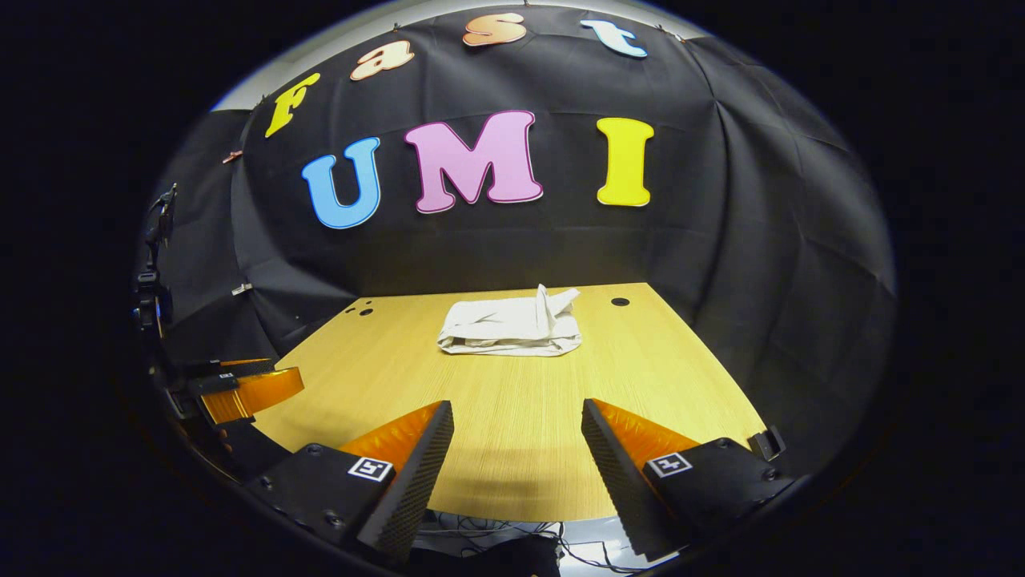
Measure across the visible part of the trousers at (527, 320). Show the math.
True span ≈ 31.6 cm
Edges: (444, 320), (576, 320)
Span in the image = 576 − 444 = 132 px
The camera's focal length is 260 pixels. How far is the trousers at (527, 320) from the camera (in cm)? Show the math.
Depth = focal length × true span ÷ span in the image = 260 × 31.6 ÷ 132 = 62.2 cm
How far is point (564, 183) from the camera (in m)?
0.636
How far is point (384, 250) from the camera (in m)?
0.767
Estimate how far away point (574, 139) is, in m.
0.558
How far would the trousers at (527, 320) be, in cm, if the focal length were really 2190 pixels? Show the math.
Depth = focal length × true span ÷ span in the image = 2190 × 31.6 ÷ 132 = 524.3 cm
